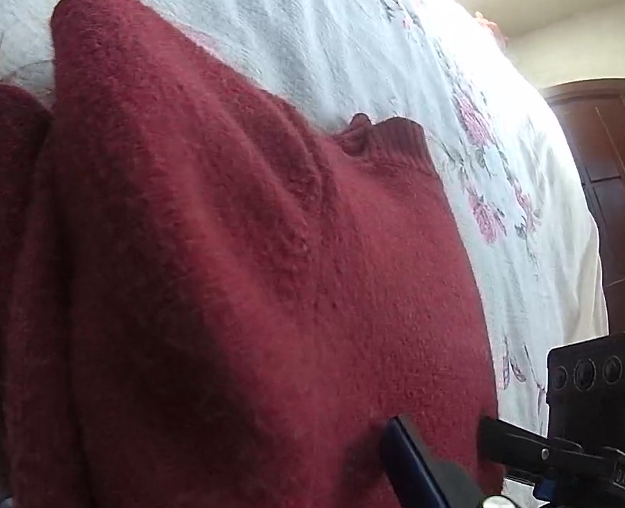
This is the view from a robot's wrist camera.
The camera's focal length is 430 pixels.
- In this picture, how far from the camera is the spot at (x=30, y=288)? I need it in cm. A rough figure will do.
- 7 cm
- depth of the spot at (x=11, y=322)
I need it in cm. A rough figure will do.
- 7 cm
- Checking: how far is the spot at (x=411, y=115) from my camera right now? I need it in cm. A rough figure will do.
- 44 cm
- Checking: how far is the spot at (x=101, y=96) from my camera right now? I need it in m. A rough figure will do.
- 0.08 m
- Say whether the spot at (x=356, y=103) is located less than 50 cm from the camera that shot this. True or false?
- true
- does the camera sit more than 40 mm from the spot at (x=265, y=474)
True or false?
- true
